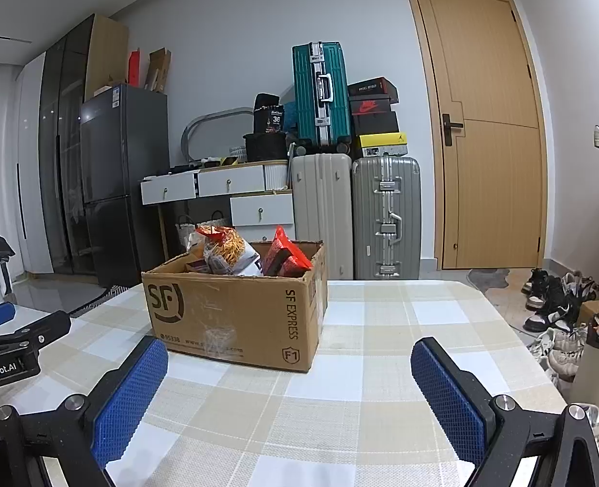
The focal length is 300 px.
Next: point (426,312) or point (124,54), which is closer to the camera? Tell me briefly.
That's point (426,312).
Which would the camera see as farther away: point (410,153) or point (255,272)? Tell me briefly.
Point (410,153) is deeper.
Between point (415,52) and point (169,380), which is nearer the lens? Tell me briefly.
Going with point (169,380).
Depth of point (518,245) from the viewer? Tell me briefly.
It's roughly 1.95 m from the lens.
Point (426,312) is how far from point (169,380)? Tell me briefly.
Around 0.36 m.
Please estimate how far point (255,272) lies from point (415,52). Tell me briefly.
About 2.28 m, straight-line.
